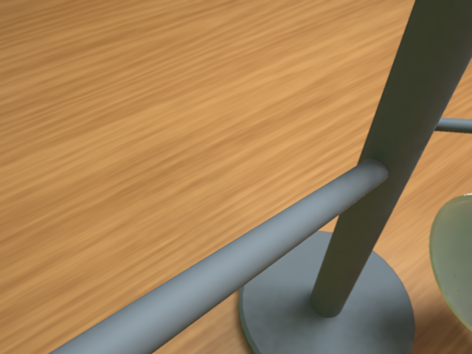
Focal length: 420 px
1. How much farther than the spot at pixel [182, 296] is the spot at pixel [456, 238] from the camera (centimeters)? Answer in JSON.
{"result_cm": 14.7}
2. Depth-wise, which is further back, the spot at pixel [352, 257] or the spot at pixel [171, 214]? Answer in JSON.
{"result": "spot at pixel [171, 214]"}
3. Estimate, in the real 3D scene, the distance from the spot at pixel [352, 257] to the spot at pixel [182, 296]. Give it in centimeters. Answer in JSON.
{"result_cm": 16.4}
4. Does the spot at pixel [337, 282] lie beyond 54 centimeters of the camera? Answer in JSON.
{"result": false}
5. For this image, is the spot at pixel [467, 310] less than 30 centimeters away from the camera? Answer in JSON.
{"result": true}
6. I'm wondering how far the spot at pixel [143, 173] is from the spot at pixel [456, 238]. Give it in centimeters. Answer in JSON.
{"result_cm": 28.4}
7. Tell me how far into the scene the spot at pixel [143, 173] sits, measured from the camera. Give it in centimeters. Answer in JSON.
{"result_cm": 41.9}
